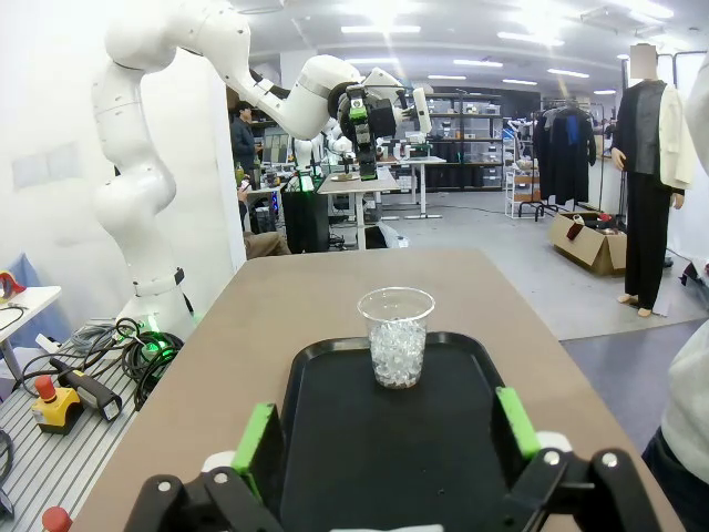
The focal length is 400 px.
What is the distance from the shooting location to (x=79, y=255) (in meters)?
1.936

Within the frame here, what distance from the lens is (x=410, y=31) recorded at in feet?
15.366

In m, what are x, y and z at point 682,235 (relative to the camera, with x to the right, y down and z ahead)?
(3.200, -0.414, 2.877)

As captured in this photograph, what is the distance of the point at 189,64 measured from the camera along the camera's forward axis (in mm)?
1590

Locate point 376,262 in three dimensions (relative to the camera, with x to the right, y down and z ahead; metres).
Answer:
(0.065, -0.037, 0.897)

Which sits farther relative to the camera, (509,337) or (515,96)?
(515,96)

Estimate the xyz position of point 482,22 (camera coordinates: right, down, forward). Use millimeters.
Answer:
(1674, -3165, 4102)

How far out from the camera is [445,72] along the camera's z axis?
5324 millimetres

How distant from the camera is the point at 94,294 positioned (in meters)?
2.033

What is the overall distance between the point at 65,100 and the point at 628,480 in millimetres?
2411

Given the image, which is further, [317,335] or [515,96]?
[515,96]

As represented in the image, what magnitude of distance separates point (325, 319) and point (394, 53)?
5718 mm

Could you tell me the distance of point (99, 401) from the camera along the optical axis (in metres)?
0.608

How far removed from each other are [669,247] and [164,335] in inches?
169.15

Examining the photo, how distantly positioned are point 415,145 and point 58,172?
402.1 centimetres

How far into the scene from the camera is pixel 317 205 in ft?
10.183

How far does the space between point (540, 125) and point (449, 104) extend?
1922mm

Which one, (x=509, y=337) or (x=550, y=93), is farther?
(x=550, y=93)

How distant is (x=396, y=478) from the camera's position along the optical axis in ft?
1.128

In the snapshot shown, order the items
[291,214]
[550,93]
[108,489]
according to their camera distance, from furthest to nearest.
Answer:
[550,93] > [291,214] > [108,489]

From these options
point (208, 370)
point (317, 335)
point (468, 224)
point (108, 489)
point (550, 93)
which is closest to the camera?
point (108, 489)

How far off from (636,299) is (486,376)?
257.0cm

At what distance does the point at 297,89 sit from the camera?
713 millimetres
